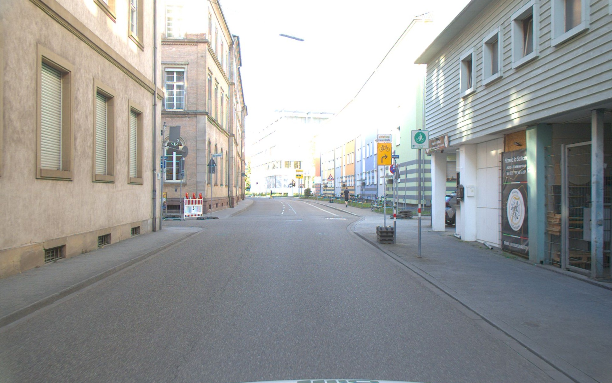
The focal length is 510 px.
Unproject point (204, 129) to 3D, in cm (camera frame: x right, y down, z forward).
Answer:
(-652, -345, 3160)

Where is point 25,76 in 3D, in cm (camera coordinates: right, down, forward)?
(-503, -187, 904)

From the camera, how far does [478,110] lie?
14.7m

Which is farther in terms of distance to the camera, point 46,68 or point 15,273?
point 46,68

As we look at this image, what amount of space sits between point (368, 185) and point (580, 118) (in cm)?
4280

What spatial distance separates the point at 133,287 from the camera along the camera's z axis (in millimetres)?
9221

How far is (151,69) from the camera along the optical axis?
18.0 metres

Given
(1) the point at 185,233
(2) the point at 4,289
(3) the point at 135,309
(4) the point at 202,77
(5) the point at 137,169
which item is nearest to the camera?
(3) the point at 135,309

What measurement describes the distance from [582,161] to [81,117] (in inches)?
444

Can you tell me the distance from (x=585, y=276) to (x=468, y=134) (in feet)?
20.1

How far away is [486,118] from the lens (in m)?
14.1

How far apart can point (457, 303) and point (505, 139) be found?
7.68 metres

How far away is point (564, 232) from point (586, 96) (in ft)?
9.95

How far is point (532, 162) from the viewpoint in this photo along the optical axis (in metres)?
11.9

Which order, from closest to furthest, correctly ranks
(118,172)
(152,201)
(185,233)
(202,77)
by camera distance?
1. (118,172)
2. (152,201)
3. (185,233)
4. (202,77)

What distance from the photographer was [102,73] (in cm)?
1299

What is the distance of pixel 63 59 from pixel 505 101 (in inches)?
403

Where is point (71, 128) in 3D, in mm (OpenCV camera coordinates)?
(-5160, -1232, 11077)

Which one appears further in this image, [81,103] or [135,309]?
[81,103]

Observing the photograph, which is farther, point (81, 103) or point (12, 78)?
point (81, 103)

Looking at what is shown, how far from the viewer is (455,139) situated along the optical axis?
16.8m

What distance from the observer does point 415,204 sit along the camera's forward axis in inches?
1388

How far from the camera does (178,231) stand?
815 inches
